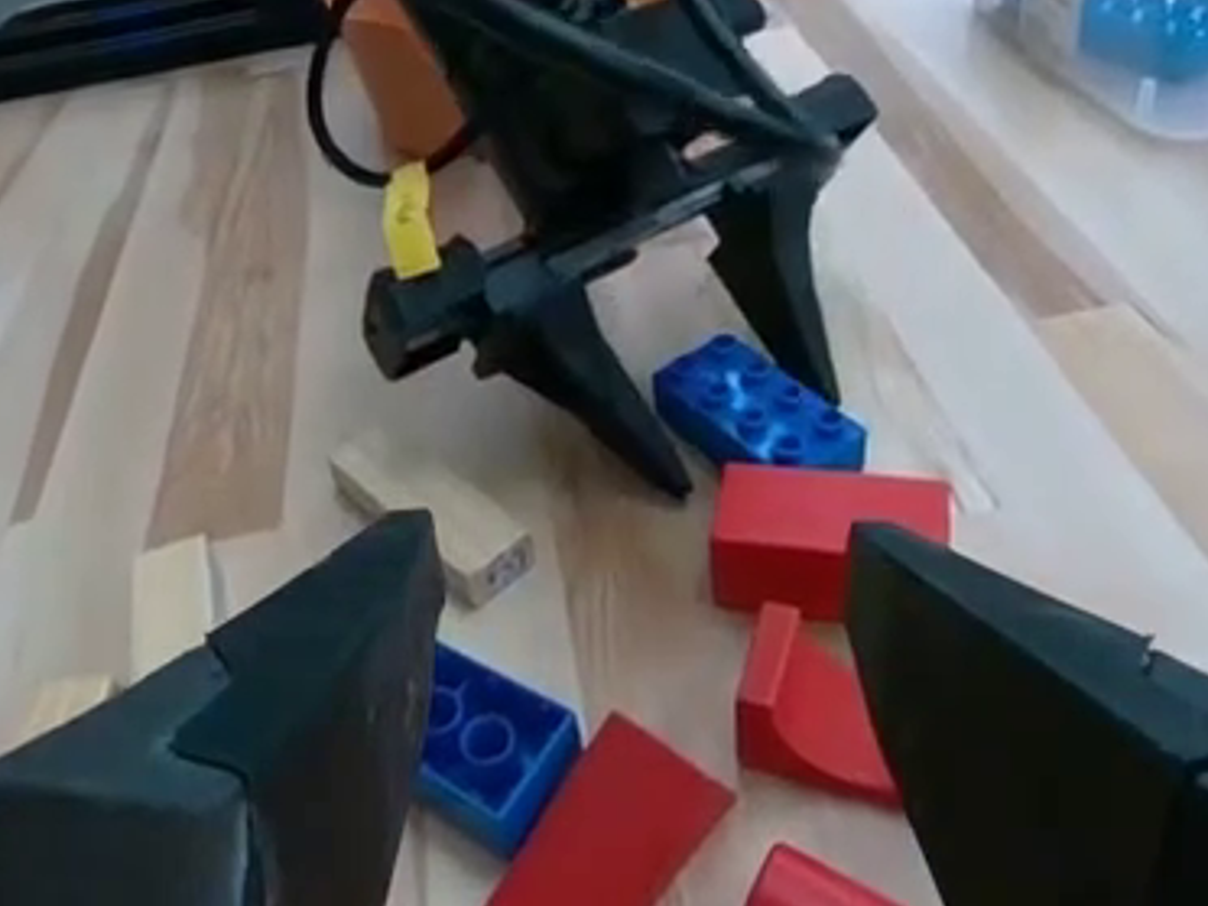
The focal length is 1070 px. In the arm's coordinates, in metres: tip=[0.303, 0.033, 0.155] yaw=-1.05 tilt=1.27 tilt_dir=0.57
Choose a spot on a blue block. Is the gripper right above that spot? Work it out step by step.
Blue block: at (498, 735)
Going straight down, the gripper lands: below the picture
Error right in the picture ≈ -0.048 m
Error up in the picture ≈ 0.076 m
Picture right, in the arm's axes = (cos(yaw), sin(yaw)) = (cos(-1.05), sin(-1.05)) = (0.498, -0.867)
Picture up, in the arm's axes = (-sin(yaw), cos(yaw)) = (0.867, 0.498)
Move = error right * picture right + error up * picture up = -0.048 * (0.498, -0.867) + 0.076 * (0.867, 0.498) = (0.042, 0.079) m
Goal = tip + move = (0.303, 0.033) + (0.042, 0.079) = (0.345, 0.112) m
Length of the move = sqrt(0.042^2 + 0.079^2) = 0.089 m
Lined up (within 0.02 m)? 0.089 >= 0.02, so no
